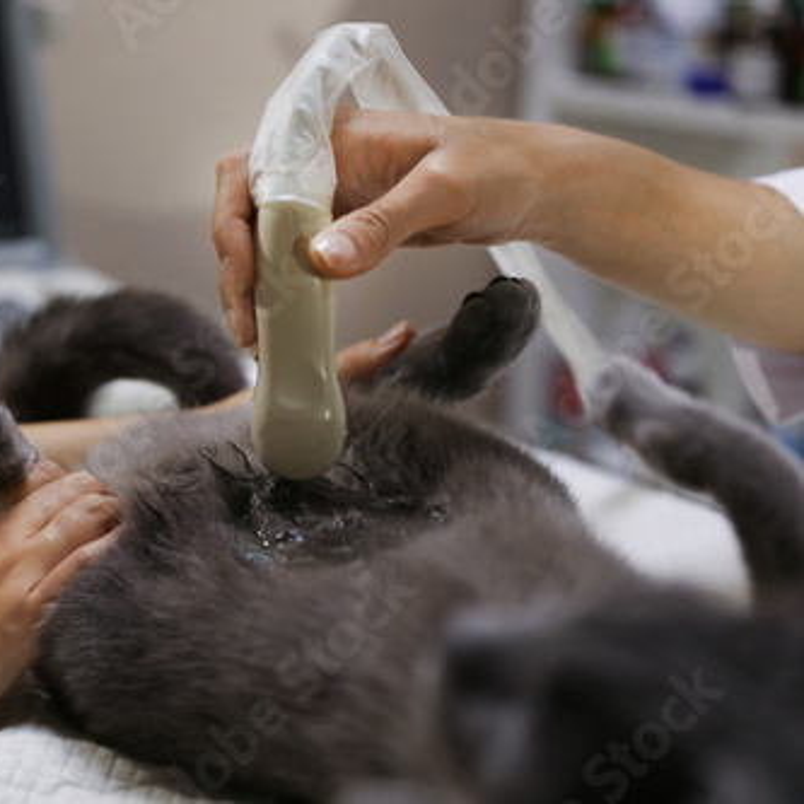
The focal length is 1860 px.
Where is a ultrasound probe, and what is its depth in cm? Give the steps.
Pixel: (305, 213)
Edge pixels: (319, 474), (348, 25)
Span in pixels = √((348 - 319)² + (474 - 25)²) = 450 px
Physical span ≈ 16.5 cm
Depth = focal length · physical span / span in pixels = 1860 · 16.5 / 450 = 68.2 cm
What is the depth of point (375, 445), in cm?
73.5
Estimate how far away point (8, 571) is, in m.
0.734
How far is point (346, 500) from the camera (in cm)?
71.9
